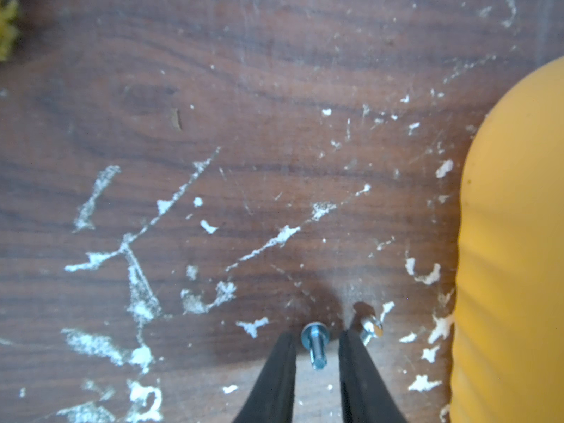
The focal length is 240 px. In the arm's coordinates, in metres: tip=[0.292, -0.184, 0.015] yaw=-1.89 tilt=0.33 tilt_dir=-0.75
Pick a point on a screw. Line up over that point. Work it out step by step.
Screw: at (315, 335)
Spot straight below the gripper: (314, 343)
Error right in the image ≈ 0.000 m
Error up in the image ≈ 0.002 m
Image right, in the arm's axes = (cos(yaw), sin(yaw)) = (cos(-1.89), sin(-1.89)) = (-0.314, -0.949)
Image up, in the arm's axes = (-sin(yaw), cos(yaw)) = (0.949, -0.314)
Move = error right × image right + error up × image up = 0.000 × (-0.314, -0.949) + 0.002 × (0.949, -0.314) = (0.002, -0.001) m
Goal = tip + move = (0.292, -0.184) + (0.002, -0.001) = (0.294, -0.185) m
Length of the move = √(0.002² + (-0.001)²) = 0.002 m
Lined up before moving (within 0.02 m)? 0.002 < 0.02, so yes
